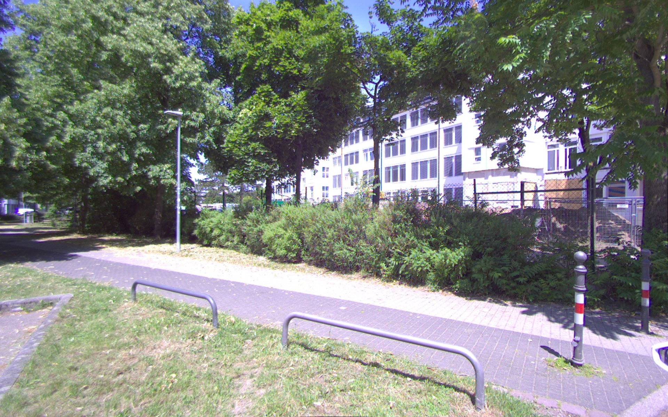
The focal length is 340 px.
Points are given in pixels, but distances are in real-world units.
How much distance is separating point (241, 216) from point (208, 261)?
8.54 feet

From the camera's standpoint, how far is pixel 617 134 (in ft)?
15.9

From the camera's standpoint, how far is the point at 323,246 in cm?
843

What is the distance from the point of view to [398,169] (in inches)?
2237

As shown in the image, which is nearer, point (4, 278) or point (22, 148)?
point (4, 278)

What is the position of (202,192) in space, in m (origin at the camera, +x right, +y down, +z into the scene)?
(-27.47, -3.63, 70.26)

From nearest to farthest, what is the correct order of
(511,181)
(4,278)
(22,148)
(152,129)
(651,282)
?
(651,282), (4,278), (22,148), (152,129), (511,181)

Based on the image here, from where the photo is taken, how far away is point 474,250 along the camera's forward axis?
662 centimetres

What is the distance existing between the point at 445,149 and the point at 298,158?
36609 mm

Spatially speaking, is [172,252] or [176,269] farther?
[172,252]

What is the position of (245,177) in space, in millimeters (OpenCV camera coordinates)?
(-2945, -1045, 11023)

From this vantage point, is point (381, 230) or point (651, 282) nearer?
point (651, 282)

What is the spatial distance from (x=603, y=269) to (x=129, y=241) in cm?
1561

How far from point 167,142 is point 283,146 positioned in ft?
17.9

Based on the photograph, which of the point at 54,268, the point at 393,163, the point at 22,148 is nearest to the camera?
the point at 54,268

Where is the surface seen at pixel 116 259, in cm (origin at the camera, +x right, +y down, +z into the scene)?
(-614, 130, 955)

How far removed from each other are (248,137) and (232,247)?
3.81 m

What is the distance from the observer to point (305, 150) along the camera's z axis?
16531 millimetres

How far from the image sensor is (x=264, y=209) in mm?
11312

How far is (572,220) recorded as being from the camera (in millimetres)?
17988

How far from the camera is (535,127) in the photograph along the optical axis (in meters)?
7.41

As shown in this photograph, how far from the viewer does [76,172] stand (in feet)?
60.3

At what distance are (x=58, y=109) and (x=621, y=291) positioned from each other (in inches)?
644
